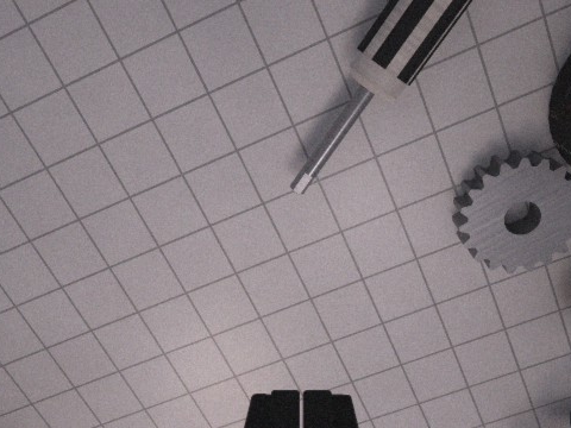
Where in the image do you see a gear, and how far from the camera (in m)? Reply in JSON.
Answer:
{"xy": [540, 218], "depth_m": 0.244}

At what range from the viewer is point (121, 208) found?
10.29 inches

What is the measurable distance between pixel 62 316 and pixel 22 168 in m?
0.080

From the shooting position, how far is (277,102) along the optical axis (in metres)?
0.241

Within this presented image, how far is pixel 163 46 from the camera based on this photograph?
9.17 inches

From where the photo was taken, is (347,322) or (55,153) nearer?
(55,153)

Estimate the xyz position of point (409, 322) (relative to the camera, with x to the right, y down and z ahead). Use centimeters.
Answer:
(6.4, 5.6, 28.1)

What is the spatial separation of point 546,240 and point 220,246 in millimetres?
151

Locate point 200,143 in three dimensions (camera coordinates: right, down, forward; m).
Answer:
(-0.038, -0.032, 0.248)

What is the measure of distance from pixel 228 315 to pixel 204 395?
5.4 cm

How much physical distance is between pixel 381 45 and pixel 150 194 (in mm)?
124

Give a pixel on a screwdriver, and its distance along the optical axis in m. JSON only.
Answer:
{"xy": [387, 65], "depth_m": 0.209}

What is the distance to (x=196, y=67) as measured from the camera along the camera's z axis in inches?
9.28

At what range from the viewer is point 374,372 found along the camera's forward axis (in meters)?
0.293

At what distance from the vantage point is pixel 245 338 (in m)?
0.287

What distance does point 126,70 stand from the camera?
0.778 ft

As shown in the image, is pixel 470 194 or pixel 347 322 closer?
pixel 470 194

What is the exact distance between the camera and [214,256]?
0.884 feet
